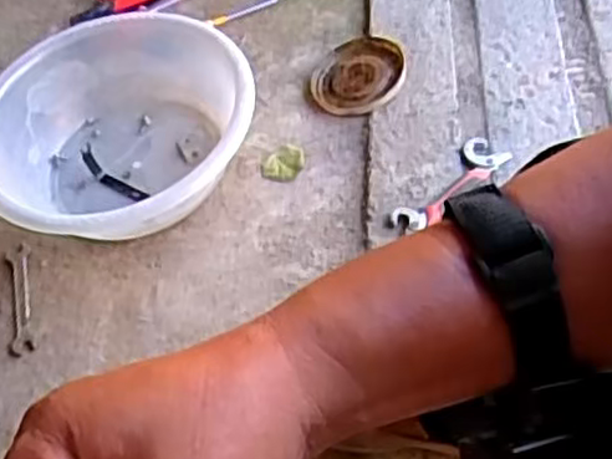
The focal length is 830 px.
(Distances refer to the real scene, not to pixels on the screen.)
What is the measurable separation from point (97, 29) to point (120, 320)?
0.389 metres

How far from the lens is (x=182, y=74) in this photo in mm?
1122

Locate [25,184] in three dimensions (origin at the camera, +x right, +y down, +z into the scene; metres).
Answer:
(-0.371, -0.060, 1.123)

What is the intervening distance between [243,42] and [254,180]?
24.4 cm

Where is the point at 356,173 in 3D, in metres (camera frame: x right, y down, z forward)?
(0.061, -0.068, 0.995)

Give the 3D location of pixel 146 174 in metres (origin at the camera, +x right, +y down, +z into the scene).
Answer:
(-0.207, -0.072, 1.096)

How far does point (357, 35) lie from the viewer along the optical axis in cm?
114.7

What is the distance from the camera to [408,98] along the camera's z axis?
1037mm

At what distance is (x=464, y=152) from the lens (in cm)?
98.4

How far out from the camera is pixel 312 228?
975 mm

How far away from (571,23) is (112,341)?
27.40 inches

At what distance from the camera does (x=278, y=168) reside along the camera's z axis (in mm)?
1042

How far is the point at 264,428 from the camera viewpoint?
255 mm

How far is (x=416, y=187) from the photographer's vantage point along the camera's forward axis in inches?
38.01

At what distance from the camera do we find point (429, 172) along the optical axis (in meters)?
0.976

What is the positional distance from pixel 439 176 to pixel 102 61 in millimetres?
476

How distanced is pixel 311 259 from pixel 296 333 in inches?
26.65

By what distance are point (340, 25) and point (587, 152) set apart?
2.952 ft
